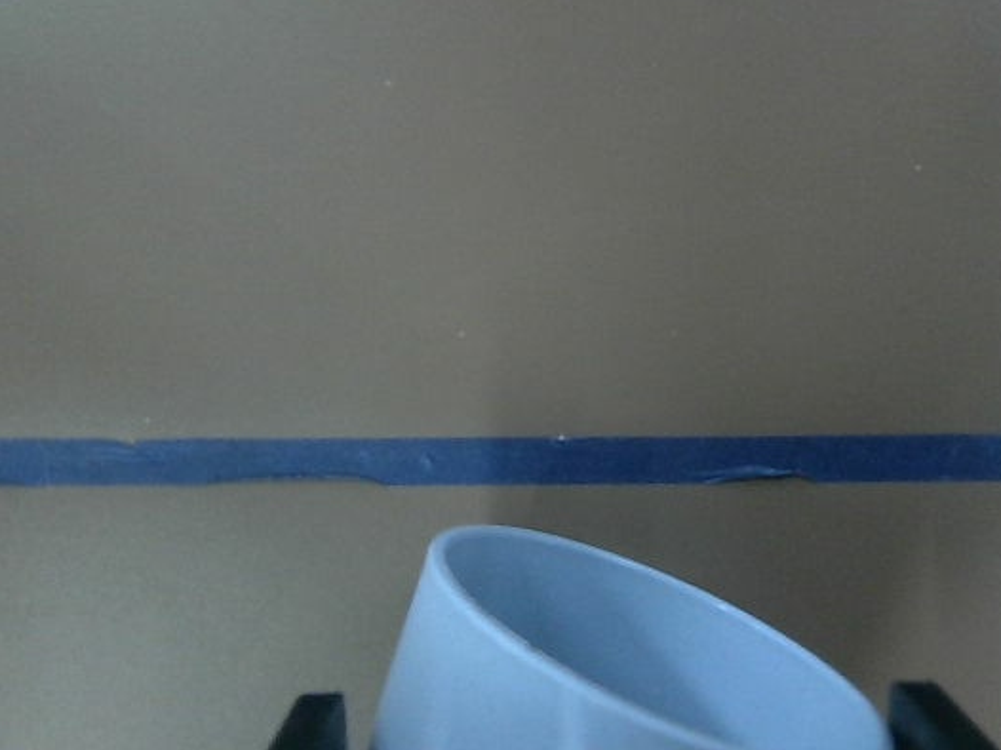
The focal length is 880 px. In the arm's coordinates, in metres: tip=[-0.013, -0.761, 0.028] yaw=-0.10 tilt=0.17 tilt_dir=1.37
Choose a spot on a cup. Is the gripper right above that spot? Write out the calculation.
Cup: pixel (600, 691)
Where the gripper would land: (612, 707)
Gap right in the image ≈ -0.004 m
Gap up in the image ≈ 0.014 m
Image right, in the arm's axes = (cos(yaw), sin(yaw)) = (cos(-0.10), sin(-0.10)) = (0.995, -0.100)
Image up, in the arm's axes = (-sin(yaw), cos(yaw)) = (0.100, 0.995)
Move = gap right × image right + gap up × image up = -0.004 × (0.995, -0.100) + 0.014 × (0.100, 0.995) = (-0.003, 0.014) m
New position = tip + move = (-0.013, -0.761) + (-0.003, 0.014) = (-0.016, -0.747) m
Distance to move = √((-0.003)² + 0.014²) = 0.014 m
Lined up (within 0.02 m)? 0.014 < 0.02, so yes
